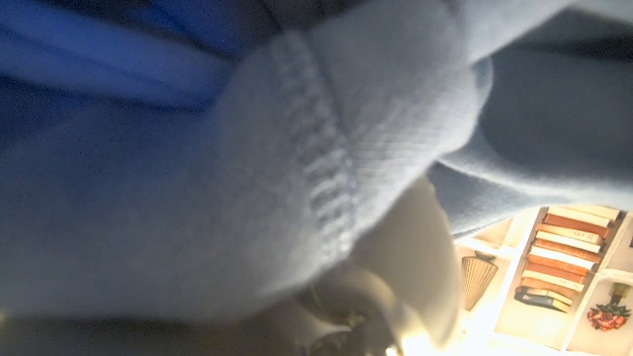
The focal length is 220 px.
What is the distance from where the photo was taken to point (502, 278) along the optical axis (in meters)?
0.491

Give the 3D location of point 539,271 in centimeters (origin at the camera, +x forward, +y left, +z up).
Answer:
(48.9, -50.7, -18.2)

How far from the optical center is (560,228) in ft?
1.547

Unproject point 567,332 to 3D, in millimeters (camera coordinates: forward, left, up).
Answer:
(509, -591, -320)

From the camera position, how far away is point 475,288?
0.497 meters

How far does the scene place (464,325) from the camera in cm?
51.2

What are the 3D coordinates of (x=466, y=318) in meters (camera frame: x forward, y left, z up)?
(0.510, -0.358, -0.291)

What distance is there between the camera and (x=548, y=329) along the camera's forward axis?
51.1 centimetres

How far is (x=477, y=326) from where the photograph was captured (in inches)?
20.18

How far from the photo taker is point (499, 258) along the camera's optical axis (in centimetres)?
48.0

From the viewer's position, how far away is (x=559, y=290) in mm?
495

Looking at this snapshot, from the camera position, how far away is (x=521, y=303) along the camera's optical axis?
19.81 inches
